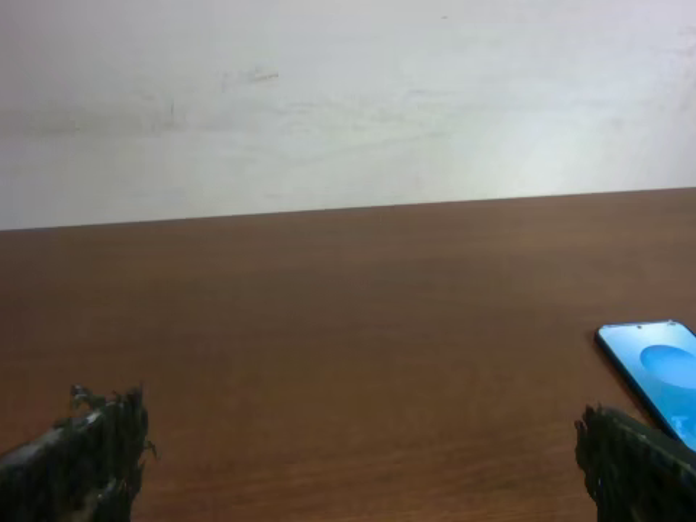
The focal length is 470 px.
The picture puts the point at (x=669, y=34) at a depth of 547 mm.
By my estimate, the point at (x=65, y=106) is 545 mm from the camera.
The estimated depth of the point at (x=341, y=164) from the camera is 598 mm.
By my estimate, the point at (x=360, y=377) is 353 mm from the camera.
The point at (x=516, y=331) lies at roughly 389 mm from the camera.
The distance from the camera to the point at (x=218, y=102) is 553 mm.
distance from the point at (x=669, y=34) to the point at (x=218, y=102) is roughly 547 mm
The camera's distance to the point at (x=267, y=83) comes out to 547 mm.
